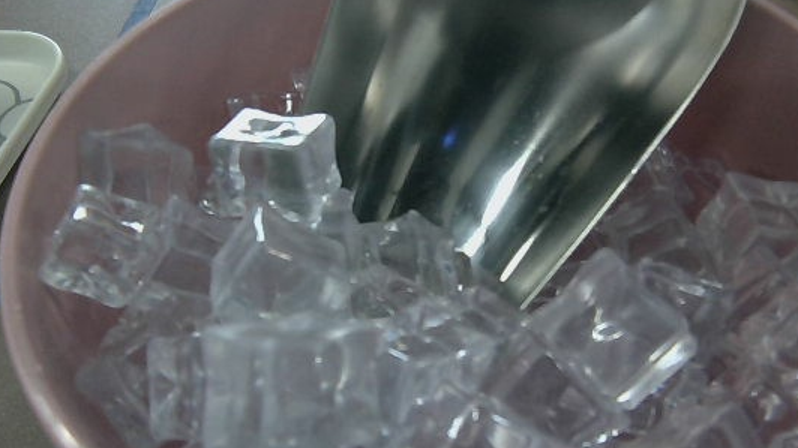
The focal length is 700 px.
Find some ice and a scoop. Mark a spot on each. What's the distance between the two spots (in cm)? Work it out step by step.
Ice: at (134, 164), depth ~ 18.1 cm
Scoop: at (521, 36), depth ~ 17.1 cm
Difference across the image ~ 10.3 cm
Depth difference = 18.1 - 17.1 = 1.0 cm
Distance = sqrt(difference across the image**2 + depth difference**2) = sqrt(10.3**2 + 1.0**2) = 10.3 cm
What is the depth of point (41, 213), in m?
0.155
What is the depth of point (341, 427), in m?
0.110
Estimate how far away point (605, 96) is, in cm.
17.0
